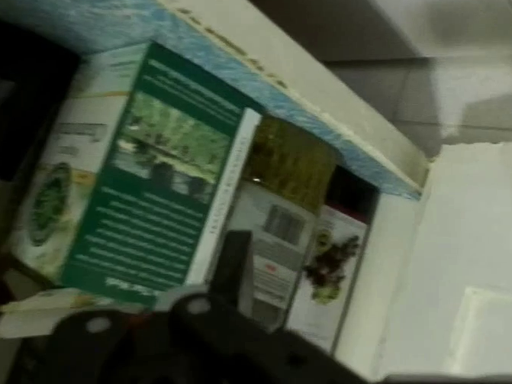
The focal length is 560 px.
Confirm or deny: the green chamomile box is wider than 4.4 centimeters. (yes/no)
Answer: Yes.
